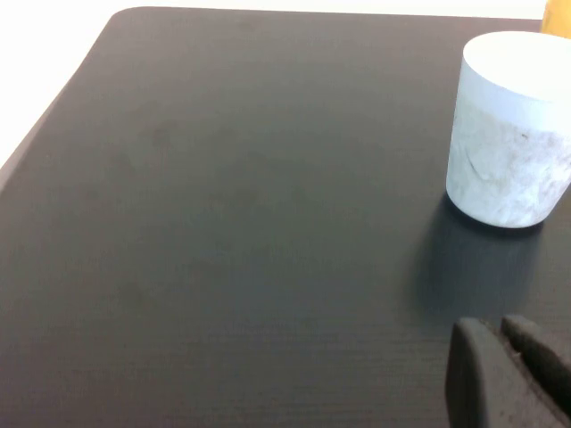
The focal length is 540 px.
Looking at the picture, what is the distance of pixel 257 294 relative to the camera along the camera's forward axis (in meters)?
0.264

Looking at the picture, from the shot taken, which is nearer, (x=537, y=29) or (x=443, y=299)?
(x=443, y=299)

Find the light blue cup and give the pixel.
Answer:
[509, 134]

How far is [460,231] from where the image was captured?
31.0 centimetres

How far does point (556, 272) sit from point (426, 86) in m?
0.224

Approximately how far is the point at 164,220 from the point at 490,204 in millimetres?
182

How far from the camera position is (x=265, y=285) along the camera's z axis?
269mm

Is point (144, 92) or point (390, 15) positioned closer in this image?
point (144, 92)

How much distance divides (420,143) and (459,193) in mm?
79

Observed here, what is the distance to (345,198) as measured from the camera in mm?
330

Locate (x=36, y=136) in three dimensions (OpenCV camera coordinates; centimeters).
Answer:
(-16.9, -5.6, 36.8)

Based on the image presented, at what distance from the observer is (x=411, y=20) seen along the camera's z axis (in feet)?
1.932

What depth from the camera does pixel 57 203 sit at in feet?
1.026

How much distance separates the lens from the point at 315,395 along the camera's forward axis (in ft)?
0.727

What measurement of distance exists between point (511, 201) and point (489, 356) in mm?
225

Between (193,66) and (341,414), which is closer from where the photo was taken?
(341,414)

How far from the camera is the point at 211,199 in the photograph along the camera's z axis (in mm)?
323

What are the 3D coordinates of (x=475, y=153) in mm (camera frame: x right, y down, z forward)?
(100, -36, 292)
